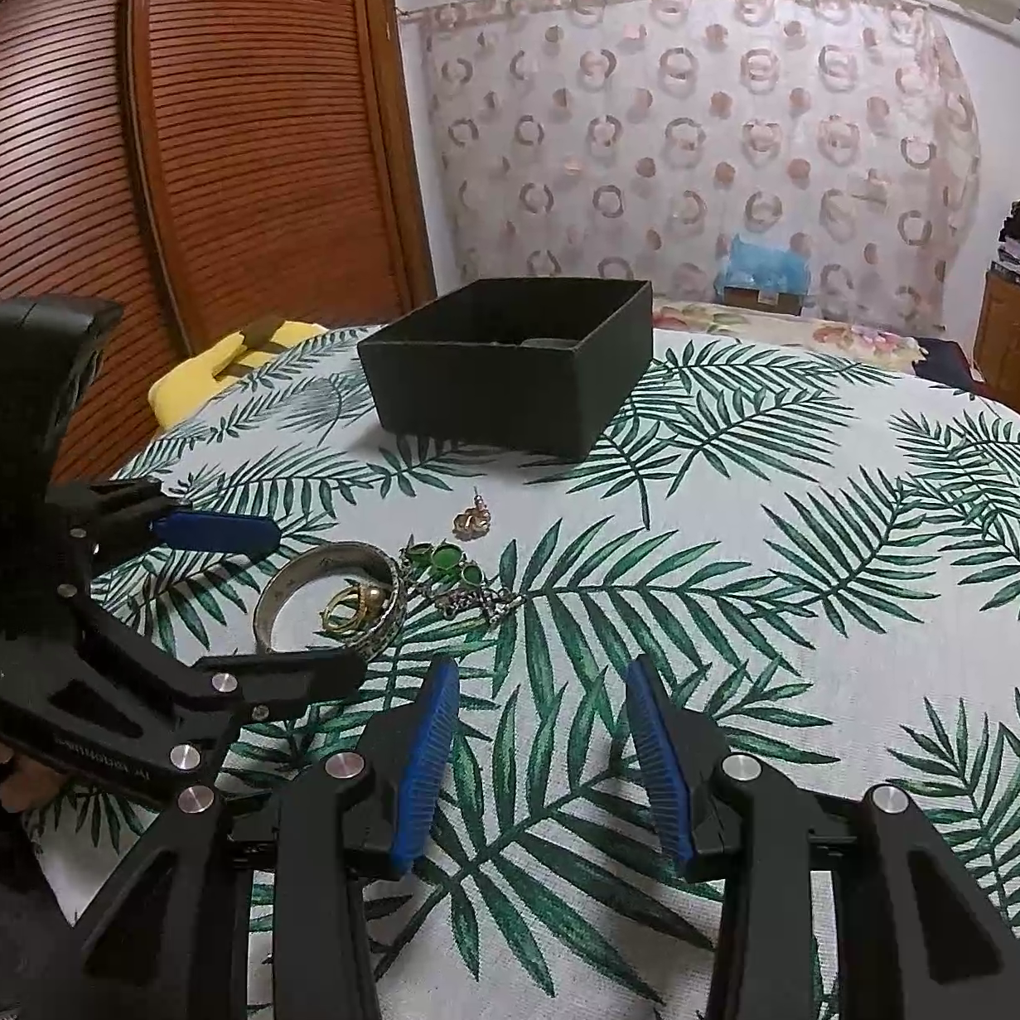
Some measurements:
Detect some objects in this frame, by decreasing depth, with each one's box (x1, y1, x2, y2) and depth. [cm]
blue plastic bag: [714, 235, 810, 299], 168.2 cm
yellow chair: [147, 316, 326, 430], 55.3 cm
black box: [358, 278, 653, 461], 21.0 cm
green gemstone jewelry: [399, 539, 521, 626], 19.1 cm
gold ring: [321, 579, 388, 636], 18.5 cm

